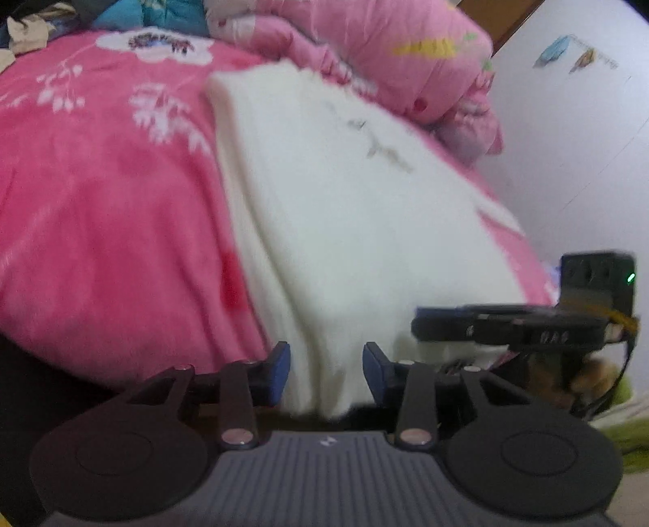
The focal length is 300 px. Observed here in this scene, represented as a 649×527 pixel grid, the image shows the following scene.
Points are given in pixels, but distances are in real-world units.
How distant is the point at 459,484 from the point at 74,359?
0.15m

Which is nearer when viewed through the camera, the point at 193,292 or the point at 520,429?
the point at 520,429

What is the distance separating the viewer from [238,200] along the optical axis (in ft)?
0.64

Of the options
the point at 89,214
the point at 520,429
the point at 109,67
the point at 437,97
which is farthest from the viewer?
the point at 437,97

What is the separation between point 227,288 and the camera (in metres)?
0.16

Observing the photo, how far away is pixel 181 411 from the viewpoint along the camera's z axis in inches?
2.64

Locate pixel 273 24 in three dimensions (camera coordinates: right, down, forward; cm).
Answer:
(-10.8, -51.4, 44.9)

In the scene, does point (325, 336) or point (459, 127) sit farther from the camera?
point (459, 127)

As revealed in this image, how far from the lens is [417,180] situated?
42.0 cm

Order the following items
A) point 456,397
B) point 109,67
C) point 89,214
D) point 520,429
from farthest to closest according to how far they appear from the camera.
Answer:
point 109,67
point 89,214
point 456,397
point 520,429

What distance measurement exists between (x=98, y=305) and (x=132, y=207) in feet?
0.20

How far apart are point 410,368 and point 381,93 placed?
812 millimetres

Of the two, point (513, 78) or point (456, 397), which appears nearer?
point (456, 397)

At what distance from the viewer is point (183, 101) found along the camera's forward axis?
0.837 feet

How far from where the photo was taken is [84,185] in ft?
0.42

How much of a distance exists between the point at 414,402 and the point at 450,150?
3.148 ft

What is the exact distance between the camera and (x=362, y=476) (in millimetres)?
47

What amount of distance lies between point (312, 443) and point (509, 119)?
81.80 inches

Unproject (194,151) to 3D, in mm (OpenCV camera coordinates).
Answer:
(-102, -97, 205)

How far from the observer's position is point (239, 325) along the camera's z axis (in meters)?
0.15

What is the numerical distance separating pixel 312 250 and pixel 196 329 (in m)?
0.09

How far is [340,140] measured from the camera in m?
0.37

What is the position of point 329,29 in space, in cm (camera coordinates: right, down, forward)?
(0.8, -56.4, 52.1)
